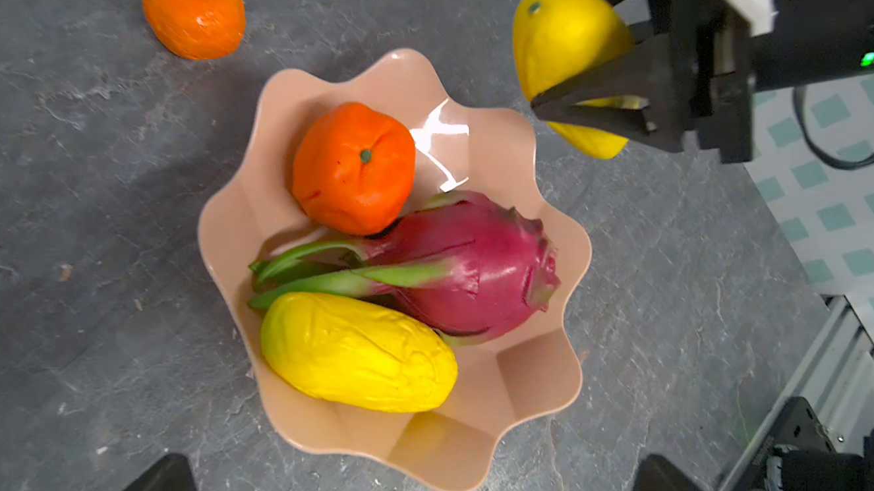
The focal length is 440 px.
Q: Is the tangerine skinnier than 3 centimetres?
A: no
Q: Going by the image alone, is the fruit bowl at x=517, y=396 on the right or the left of the tangerine?
A: right
Q: To get the fruit bowl at x=517, y=396 over to the yellow fruit at x=359, y=351, would it have to go right or left in the image?
A: left
Q: To reach the fruit bowl at x=517, y=396, which vertical direction in the picture must the tangerine travel?
A: down
Q: The location of the yellow fruit at x=359, y=351: how do I move the dragon fruit at x=470, y=265 there, using the camera's left/right, up/down and forward/back? Use cm. Roughly is fine.
A: 6 centimetres to the left, 4 centimetres down and 3 centimetres back
